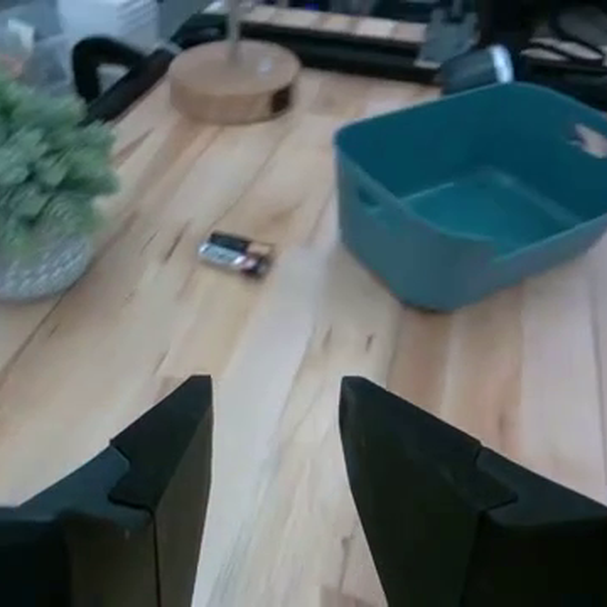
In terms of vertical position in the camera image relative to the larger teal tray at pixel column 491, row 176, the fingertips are further down.
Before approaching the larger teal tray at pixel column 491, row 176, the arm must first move 21.4 cm to the right and 0.3 cm up.
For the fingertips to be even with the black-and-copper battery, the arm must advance 29.4 cm.
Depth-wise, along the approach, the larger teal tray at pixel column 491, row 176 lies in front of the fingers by 38.3 cm.
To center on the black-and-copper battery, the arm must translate left.
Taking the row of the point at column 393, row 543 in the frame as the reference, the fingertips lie above it.
